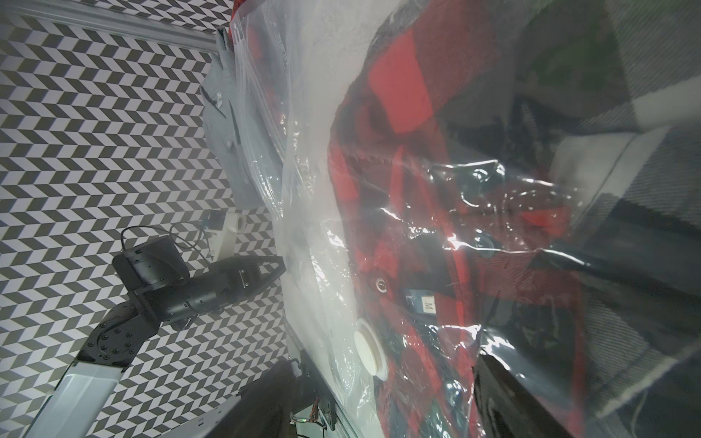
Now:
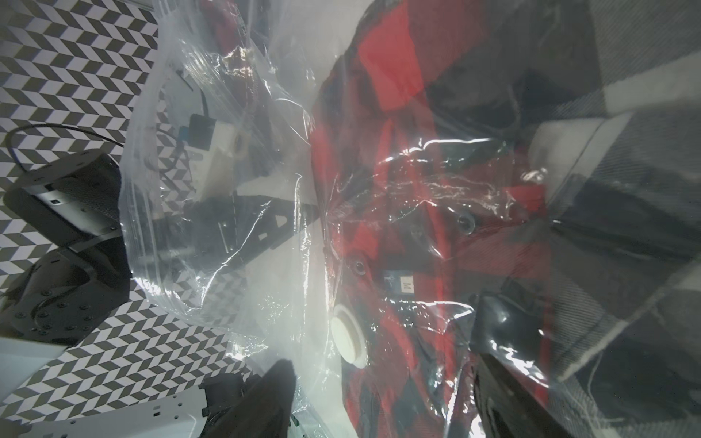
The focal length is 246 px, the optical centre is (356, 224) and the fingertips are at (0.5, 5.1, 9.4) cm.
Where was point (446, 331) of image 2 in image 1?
[468, 354]
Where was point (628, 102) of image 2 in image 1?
[662, 114]
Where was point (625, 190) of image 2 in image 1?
[664, 212]
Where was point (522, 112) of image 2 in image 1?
[540, 130]
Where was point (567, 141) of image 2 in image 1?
[593, 158]
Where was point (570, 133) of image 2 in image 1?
[596, 149]
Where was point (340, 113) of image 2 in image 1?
[354, 139]
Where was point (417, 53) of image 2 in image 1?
[427, 77]
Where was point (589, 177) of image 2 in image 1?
[621, 198]
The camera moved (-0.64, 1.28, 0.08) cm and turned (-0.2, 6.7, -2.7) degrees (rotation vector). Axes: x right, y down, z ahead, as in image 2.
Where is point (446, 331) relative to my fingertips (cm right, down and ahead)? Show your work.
Match in image 1: (468, 354)
Lens distortion: small
Corrected for the turn = (468, 354) rotated by (0.2, -6.7, 2.7) degrees = (429, 352)
Parallax in y = 352 − 331 = 21 px
Pixels from centre = 352 − 224 = 128 px
Depth = (focal length × move down − pixels from centre × move ahead) / parallax = (246 × 1.28 − 128 × 0.08) / 21 = (314.88 − 10.24) / 21 = 304.64 / 21 = 14.5 cm
Right of the camera ≈ 5.3 cm
Down from the camera ≈ 5.9 cm
Offset = (right, down, depth) − fingertips = (5.3, 5.9, 14.5) − (0.5, 5.1, 9.4) = (4.8, 0.8, 5.1) cm
Would the fingertips close on that exact spot? no
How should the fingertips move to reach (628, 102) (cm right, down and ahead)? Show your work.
Match in image 1: (662, 114)
Lens distortion: small
Corrected for the turn = (662, 114) rotated by (0.2, -6.7, 2.7) degrees = (602, 139)
Parallax in y = 139 − 102 = 37 px
Pixels from centre = 139 − 224 = -85 px
Depth = (focal length × move down − pixels from centre × move ahead) / parallax = (246 × 1.28 − (-85) × 0.08) / 37 = (314.88 − (-6.8)) / 37 = 321.68 / 37 = 8.7 cm
Right of the camera ≈ 9.6 cm
Down from the camera ≈ -4.1 cm
Offset = (right, down, depth) − fingertips = (9.6, -4.1, 8.7) − (0.5, 5.1, 9.4) = (9.1, -9.2, -0.7) cm
Would the fingertips close on that exact spot? no
